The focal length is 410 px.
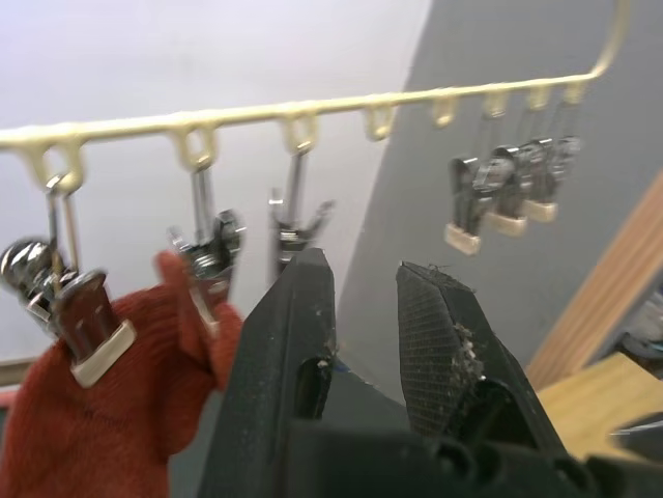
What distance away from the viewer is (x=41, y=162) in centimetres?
11.7

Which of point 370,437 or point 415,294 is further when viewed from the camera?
point 415,294

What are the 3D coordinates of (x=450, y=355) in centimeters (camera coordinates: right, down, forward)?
(2.1, 1.8, 7.1)

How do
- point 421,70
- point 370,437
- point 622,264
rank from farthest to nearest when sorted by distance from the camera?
point 421,70, point 622,264, point 370,437

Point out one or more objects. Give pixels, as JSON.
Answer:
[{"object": "red socks", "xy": [94, 416]}]

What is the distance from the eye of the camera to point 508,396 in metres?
0.07

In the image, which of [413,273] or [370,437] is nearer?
[370,437]

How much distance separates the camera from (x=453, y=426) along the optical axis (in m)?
0.07

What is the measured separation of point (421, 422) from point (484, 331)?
0.02 metres

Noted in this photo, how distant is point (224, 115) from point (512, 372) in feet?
0.39

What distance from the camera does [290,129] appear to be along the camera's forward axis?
0.16 m

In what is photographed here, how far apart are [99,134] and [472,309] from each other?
12.0 centimetres

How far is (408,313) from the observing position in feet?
0.30

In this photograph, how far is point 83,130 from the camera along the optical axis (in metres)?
0.12

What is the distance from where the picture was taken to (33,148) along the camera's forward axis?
0.12 m

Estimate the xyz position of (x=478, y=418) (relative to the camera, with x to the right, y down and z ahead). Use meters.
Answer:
(0.024, 0.028, 0.066)

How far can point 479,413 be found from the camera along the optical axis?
66mm

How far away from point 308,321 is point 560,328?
0.52 meters
